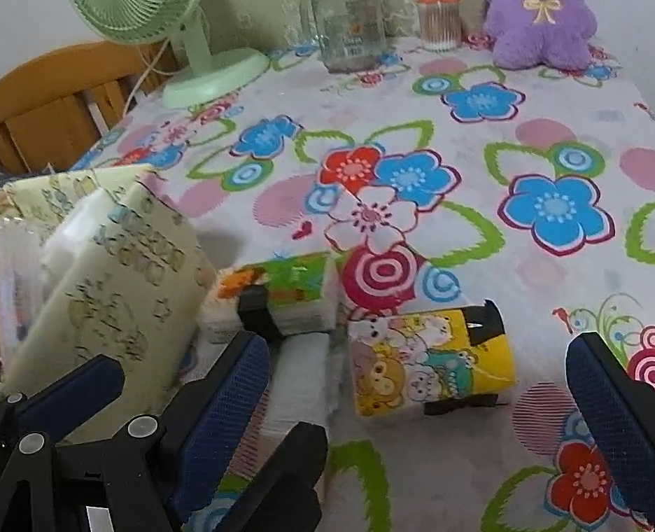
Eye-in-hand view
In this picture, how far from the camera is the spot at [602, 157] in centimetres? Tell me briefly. Maybe 28.8 cm.
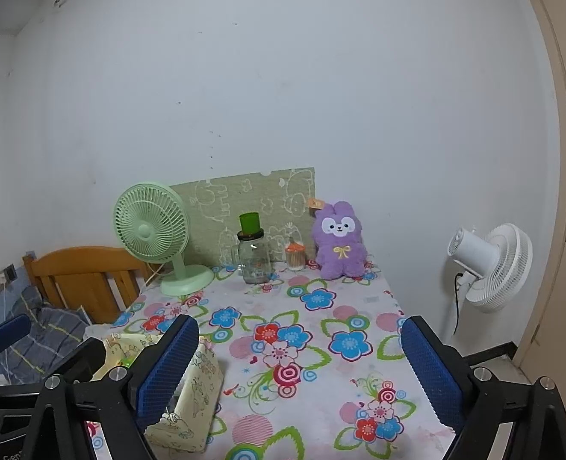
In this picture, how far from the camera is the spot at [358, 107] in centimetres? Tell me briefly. Maybe 69.1 cm.
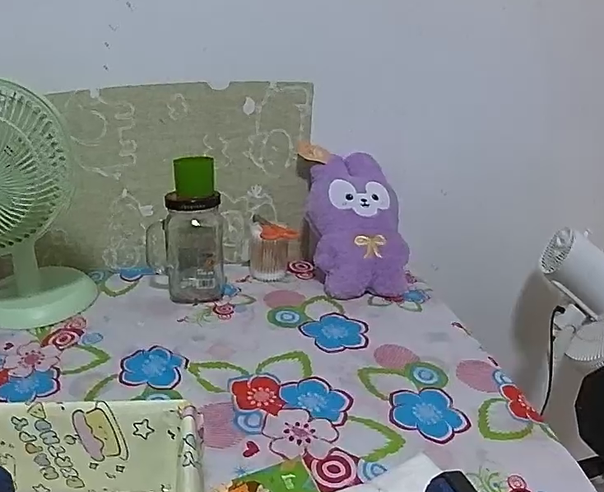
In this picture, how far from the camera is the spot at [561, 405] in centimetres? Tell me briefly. Maybe 112.9 cm.
